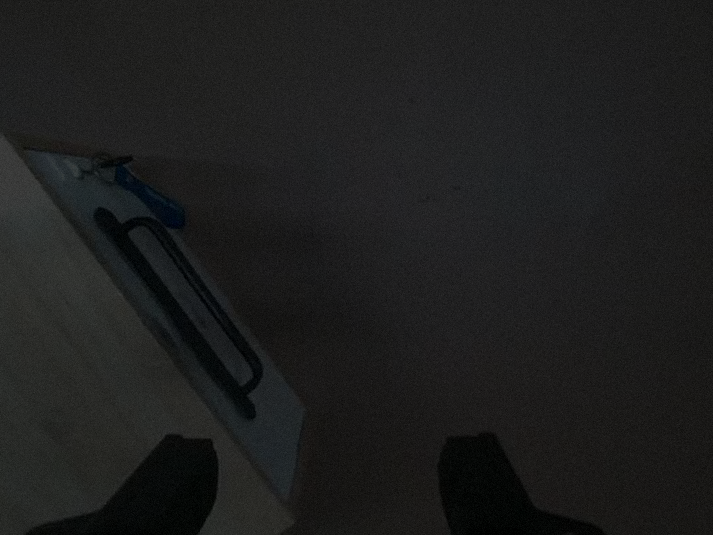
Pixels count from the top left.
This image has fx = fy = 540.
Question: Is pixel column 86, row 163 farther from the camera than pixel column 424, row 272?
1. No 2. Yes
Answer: 1

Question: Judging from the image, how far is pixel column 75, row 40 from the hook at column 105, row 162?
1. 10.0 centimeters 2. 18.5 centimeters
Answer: 2

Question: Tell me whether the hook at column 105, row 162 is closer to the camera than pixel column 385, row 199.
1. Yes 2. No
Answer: 1

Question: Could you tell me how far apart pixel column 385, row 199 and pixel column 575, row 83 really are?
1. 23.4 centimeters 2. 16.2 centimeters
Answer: 1

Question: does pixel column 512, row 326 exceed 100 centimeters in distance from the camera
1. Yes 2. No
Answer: 2

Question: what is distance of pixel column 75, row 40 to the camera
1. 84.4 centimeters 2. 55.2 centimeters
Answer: 2

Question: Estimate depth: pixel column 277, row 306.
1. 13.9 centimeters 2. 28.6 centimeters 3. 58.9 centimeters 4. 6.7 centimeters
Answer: 3

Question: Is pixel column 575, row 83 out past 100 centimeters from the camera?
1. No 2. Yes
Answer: 1

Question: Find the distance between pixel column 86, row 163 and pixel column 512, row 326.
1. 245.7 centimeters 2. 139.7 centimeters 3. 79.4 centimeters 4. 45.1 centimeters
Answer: 4

